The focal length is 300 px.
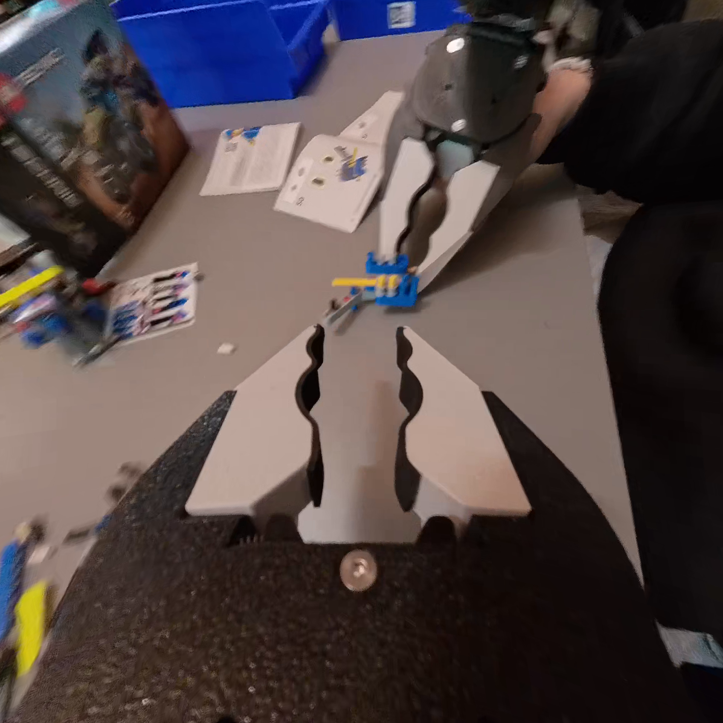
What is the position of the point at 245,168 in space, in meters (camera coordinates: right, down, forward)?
(-0.141, -0.236, 0.370)

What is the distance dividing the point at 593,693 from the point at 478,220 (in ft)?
0.731

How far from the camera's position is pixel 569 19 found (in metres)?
0.736

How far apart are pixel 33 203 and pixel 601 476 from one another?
0.468 m

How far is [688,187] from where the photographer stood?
249 millimetres

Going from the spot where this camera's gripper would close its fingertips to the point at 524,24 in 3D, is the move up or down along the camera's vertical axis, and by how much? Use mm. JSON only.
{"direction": "up", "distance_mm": 157}

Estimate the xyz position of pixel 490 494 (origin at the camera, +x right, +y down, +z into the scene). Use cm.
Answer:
(2.8, 2.9, 6.6)

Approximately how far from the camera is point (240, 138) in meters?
0.393

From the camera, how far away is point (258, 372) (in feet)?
0.338

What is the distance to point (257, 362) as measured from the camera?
0.241m

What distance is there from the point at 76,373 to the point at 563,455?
37.6 centimetres

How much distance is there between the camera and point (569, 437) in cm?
18.4

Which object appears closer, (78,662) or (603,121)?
(78,662)

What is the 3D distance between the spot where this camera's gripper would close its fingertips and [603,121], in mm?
264

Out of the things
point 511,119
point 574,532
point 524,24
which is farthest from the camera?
point 511,119

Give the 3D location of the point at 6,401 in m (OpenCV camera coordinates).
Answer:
(-0.300, 0.034, 0.256)

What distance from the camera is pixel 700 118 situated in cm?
21.7

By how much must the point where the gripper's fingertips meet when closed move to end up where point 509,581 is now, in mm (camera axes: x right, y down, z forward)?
(24, 50, -104)

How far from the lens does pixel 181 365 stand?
0.249m

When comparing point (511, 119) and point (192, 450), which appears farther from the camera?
point (511, 119)

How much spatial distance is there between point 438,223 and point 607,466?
233 millimetres

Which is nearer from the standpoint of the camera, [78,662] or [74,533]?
[78,662]

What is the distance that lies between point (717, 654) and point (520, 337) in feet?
0.718

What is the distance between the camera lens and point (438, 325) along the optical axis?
234 millimetres

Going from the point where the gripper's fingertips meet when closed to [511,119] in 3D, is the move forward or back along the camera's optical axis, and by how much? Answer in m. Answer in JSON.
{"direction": "forward", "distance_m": 0.030}

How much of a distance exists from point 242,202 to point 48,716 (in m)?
0.394

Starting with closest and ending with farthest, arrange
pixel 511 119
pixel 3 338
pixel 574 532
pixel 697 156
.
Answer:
pixel 574 532 < pixel 511 119 < pixel 697 156 < pixel 3 338
